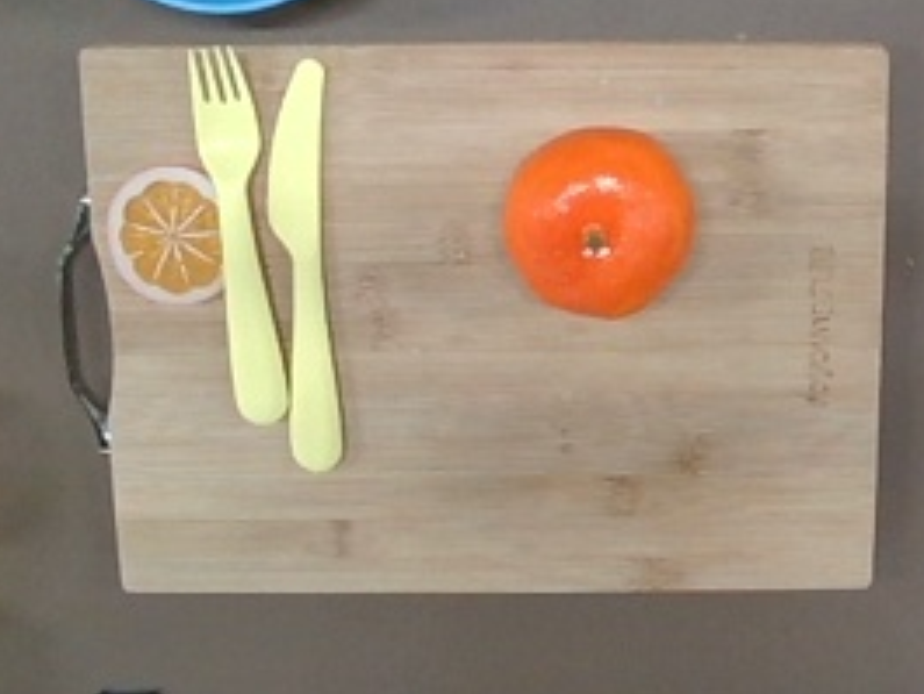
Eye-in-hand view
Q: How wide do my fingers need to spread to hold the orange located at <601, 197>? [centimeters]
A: 7.1 cm
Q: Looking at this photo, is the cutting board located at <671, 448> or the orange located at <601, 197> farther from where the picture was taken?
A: the cutting board
